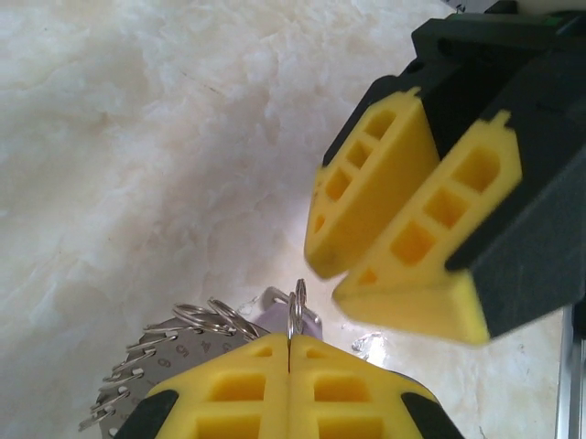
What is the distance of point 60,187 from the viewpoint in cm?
20.9

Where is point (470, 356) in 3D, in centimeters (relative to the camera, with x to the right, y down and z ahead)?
(12.2, 8.9, 23.8)

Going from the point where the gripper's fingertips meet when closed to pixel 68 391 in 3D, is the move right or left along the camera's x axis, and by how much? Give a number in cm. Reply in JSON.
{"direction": "left", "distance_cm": 10.5}

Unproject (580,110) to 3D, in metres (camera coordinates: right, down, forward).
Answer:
(0.059, -0.023, 0.072)

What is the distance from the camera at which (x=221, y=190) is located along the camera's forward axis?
238 mm

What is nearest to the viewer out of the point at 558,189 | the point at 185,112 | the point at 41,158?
the point at 558,189

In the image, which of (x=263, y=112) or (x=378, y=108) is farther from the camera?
(x=263, y=112)

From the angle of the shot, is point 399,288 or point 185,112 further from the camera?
point 185,112

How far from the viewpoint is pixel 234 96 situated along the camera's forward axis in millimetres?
275

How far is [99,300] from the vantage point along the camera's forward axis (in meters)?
0.190

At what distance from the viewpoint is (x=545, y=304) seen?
0.093 metres

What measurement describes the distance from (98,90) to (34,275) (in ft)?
0.432

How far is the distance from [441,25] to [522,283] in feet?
0.289

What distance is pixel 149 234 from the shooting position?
212mm

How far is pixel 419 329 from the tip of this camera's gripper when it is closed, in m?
0.036

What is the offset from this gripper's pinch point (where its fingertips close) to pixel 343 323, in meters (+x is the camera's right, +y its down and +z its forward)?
(0.034, 0.028, 0.129)

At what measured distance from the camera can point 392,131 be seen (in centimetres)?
11.1

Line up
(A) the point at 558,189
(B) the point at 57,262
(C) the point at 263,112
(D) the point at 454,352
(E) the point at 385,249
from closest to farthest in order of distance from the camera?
(A) the point at 558,189 < (E) the point at 385,249 < (B) the point at 57,262 < (D) the point at 454,352 < (C) the point at 263,112

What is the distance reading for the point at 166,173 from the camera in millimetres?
232

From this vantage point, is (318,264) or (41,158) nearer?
(318,264)

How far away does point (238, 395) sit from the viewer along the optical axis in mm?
73

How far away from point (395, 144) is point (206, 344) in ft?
0.279

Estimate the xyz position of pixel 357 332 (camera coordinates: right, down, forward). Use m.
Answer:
(0.044, 0.068, 0.223)

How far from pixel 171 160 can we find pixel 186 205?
0.113ft

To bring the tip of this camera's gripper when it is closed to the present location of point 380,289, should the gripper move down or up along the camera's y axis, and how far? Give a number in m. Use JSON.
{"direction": "up", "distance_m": 0.017}

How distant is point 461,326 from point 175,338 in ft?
0.274
